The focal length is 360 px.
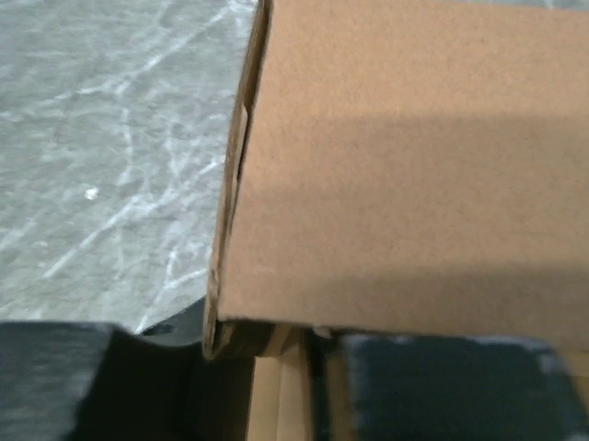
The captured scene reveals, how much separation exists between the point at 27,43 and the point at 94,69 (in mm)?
88

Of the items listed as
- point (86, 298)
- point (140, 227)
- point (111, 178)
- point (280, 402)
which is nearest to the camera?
point (280, 402)

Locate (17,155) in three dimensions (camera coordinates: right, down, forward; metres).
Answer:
(-0.226, -0.055, 0.292)

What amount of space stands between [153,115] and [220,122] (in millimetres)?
61

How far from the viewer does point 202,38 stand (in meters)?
0.366

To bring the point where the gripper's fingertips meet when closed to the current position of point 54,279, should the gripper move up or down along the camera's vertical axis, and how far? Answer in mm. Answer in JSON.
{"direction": "down", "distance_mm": 21}

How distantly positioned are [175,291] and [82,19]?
0.337 m

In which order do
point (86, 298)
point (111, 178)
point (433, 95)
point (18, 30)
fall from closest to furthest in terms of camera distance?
point (433, 95), point (86, 298), point (111, 178), point (18, 30)

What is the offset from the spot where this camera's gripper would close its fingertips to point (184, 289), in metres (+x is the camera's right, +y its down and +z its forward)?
(-0.065, 0.026, 0.087)

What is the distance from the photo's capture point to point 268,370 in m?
0.203

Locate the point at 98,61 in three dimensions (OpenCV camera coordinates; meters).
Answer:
(-0.191, -0.159, 0.349)

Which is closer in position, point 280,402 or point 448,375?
point 448,375

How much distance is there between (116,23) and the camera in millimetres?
380

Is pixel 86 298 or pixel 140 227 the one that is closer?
pixel 86 298

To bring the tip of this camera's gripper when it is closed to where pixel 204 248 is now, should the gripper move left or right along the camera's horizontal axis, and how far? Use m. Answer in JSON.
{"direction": "left", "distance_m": 0.056}

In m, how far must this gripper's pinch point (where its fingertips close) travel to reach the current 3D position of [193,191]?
0.149

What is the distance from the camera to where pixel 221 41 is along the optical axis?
0.362 meters

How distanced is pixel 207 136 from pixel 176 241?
0.323 ft

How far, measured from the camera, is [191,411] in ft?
0.250

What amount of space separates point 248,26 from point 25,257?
298 millimetres

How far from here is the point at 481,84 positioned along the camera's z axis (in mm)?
73

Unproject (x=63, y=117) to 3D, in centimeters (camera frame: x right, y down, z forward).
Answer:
(-20.1, -9.3, 31.3)

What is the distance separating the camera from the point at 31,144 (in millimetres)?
298

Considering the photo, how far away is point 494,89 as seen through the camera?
7.3 centimetres

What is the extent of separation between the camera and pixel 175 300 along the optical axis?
0.763ft

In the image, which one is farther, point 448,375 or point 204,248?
point 204,248
